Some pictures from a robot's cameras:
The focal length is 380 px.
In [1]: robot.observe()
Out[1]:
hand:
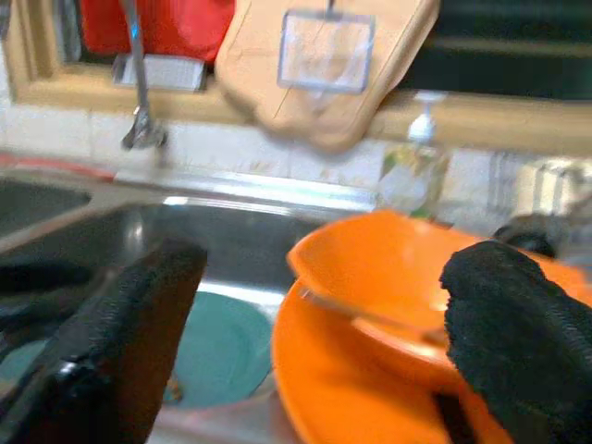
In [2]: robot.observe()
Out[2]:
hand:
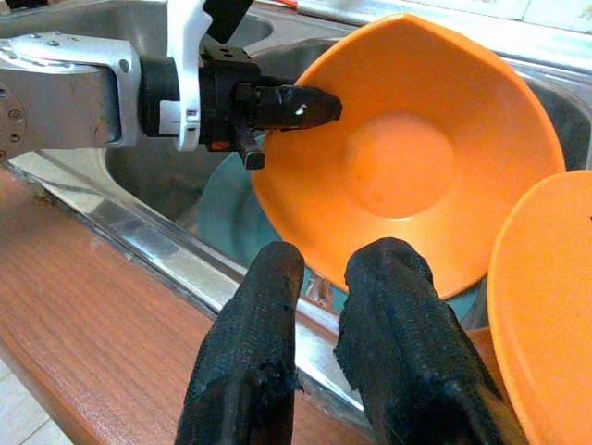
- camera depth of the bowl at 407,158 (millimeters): 291
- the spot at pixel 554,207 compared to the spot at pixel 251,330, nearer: spot at pixel 251,330
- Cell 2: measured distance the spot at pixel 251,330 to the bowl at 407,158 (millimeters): 254
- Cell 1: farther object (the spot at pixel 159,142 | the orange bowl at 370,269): spot at pixel 159,142
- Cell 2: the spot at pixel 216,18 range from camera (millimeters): 220
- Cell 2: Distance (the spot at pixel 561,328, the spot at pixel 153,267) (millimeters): 188
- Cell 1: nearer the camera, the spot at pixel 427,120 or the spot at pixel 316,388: spot at pixel 316,388
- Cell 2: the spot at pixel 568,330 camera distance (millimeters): 143
